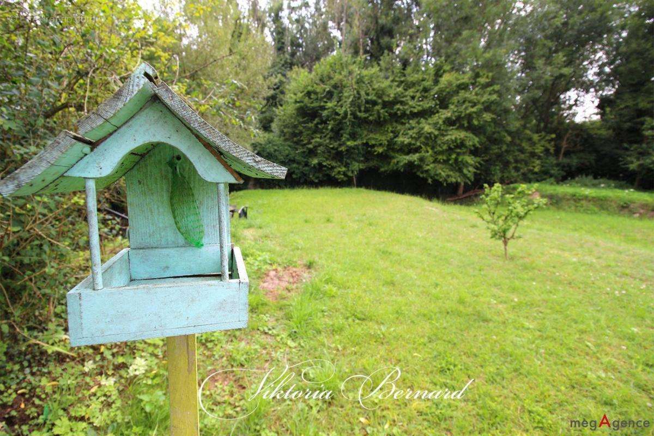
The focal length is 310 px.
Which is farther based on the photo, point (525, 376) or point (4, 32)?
point (525, 376)

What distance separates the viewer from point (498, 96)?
14.5 m

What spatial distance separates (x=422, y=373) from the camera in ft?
8.64

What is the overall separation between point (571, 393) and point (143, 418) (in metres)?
3.18

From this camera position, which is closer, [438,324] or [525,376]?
[525,376]

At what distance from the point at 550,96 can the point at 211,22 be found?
17.7 m

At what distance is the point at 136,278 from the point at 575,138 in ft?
74.0

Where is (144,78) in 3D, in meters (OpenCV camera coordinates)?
(-0.56, -0.43, 0.95)

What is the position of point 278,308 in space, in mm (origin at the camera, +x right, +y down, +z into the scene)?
(-534, 998, 3445)

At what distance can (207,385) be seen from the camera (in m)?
2.37

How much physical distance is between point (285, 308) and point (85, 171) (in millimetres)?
2739

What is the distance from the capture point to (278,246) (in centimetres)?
545

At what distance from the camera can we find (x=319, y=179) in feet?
52.5

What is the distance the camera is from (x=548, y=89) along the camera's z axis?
56.2 feet

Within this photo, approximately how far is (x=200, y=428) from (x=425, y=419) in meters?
1.54

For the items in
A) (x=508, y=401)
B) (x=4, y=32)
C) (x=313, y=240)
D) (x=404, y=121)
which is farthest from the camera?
(x=404, y=121)

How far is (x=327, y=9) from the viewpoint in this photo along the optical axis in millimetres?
17750

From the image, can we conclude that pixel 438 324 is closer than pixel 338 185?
Yes

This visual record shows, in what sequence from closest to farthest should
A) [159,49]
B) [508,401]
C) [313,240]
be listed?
[508,401] → [159,49] → [313,240]

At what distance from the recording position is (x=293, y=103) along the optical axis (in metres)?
15.4

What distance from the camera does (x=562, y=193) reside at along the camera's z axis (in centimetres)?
1290

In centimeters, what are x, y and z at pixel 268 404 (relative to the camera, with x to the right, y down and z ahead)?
(-42, 133, 222)

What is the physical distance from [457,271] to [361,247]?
65.8 inches
